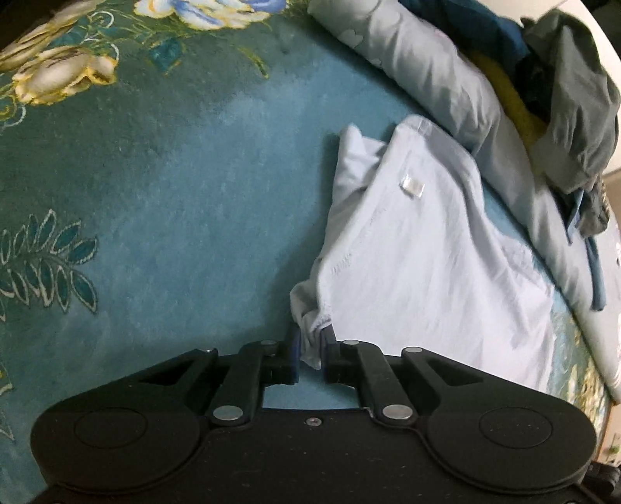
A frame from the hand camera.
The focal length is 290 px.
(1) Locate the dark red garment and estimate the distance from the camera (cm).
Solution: not in frame
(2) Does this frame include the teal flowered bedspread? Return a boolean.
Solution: true
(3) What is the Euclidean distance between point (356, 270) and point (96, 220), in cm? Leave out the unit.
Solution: 17.2
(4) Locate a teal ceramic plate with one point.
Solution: not in view
